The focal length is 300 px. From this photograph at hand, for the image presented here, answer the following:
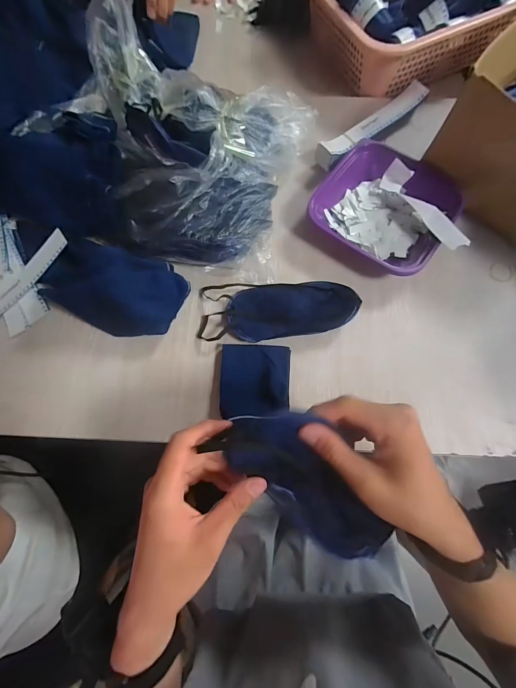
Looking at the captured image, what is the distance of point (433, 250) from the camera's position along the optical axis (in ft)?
1.36

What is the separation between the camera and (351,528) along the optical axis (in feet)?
0.89

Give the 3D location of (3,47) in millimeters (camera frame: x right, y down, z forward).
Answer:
(-416, -486, 492)

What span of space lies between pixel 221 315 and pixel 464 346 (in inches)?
13.33

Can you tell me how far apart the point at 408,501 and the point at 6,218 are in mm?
644

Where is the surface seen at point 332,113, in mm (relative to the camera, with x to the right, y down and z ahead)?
(139, -426, 557)

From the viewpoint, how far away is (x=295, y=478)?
0.874 feet

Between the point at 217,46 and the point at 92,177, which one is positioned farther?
the point at 217,46

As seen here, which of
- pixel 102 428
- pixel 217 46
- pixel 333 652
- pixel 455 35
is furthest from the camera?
pixel 217 46

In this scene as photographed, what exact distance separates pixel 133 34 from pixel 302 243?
0.39 m

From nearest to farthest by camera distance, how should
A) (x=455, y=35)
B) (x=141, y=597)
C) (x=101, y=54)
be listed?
(x=141, y=597)
(x=101, y=54)
(x=455, y=35)

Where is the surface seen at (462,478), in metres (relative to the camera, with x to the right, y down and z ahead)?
(0.361, 0.237, 0.530)

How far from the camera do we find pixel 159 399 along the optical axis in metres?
0.39

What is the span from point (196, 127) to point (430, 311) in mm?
414

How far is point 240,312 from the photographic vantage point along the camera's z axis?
0.41m

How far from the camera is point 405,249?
0.44 meters

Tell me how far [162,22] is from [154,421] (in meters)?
0.71

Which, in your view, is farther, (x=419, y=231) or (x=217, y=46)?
(x=217, y=46)

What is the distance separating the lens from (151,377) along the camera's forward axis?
15.83 inches

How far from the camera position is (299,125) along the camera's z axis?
47.1 centimetres

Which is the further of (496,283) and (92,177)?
(496,283)

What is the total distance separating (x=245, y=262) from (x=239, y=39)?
562 millimetres

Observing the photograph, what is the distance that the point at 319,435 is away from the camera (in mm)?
228
